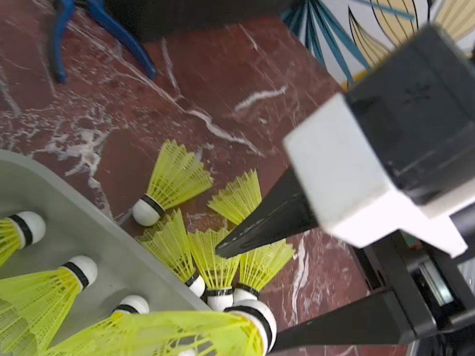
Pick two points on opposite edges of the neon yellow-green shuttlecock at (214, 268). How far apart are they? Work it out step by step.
Physical size ≈ 3.9 cm
Edge pixels: (201, 273), (239, 261)
Size in the image = √((239 − 201)² + (273 − 261)²) = 40 px
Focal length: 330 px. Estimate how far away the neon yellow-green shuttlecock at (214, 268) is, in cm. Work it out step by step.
Depth = focal length × physical size ÷ size in the image = 330 × 3.9 ÷ 40 = 32.2 cm
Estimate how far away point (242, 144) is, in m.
0.44
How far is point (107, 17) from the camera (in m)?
0.39
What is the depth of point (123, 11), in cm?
39.4
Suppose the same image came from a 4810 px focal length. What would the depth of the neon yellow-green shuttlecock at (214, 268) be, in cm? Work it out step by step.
Depth = focal length × physical size ÷ size in the image = 4810 × 3.9 ÷ 40 = 469.0 cm
